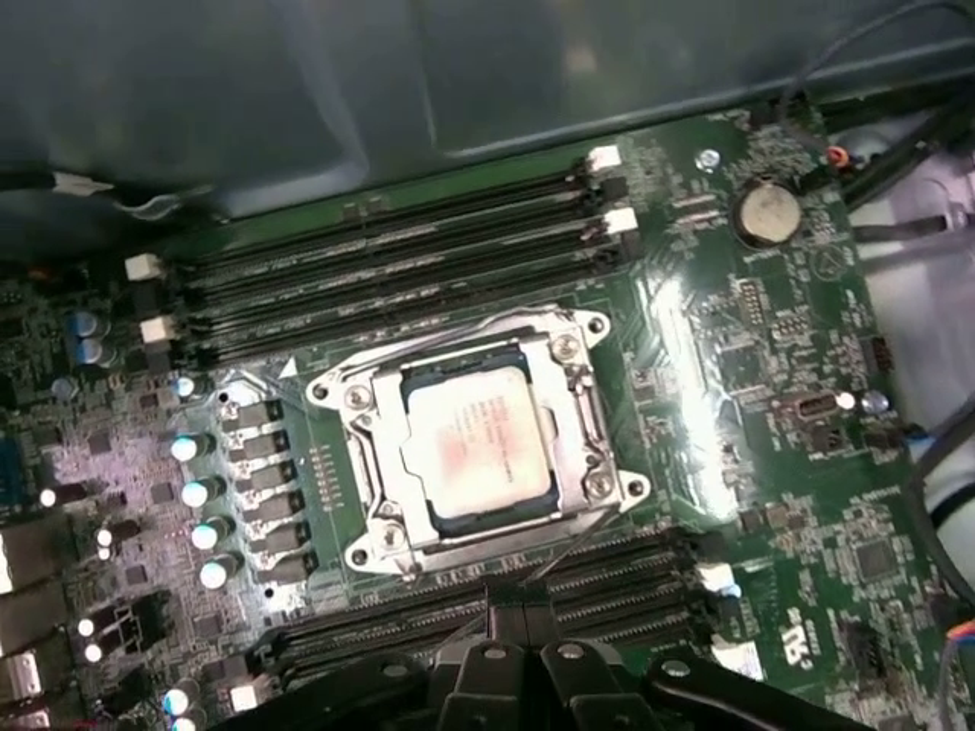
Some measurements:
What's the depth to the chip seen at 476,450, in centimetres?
Around 19.3 centimetres.
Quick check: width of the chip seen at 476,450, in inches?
Around 1.7 inches.
